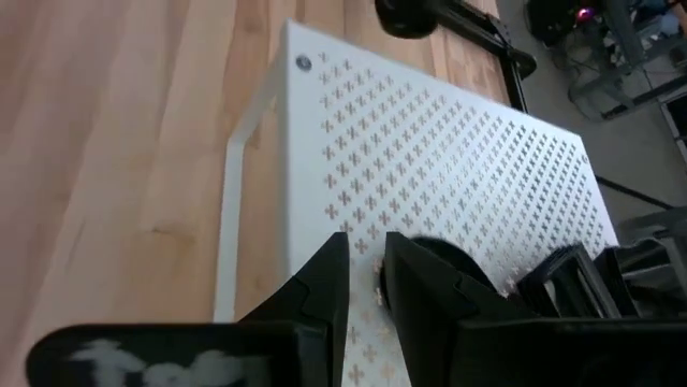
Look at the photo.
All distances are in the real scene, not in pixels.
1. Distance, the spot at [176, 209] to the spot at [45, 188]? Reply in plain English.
Measured in 3D, the distance from the spot at [176, 209] to the spot at [45, 188] is 8.5 cm.
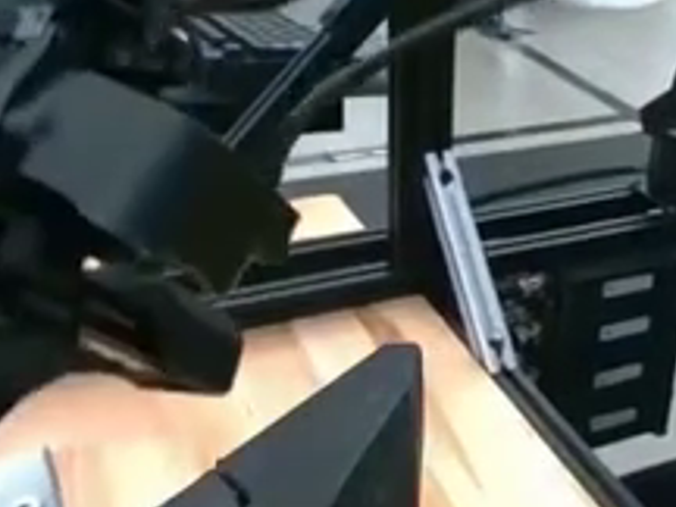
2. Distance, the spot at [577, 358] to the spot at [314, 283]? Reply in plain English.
Measured in 3D, the distance from the spot at [577, 358] to the spot at [314, 283] is 22.9 cm.
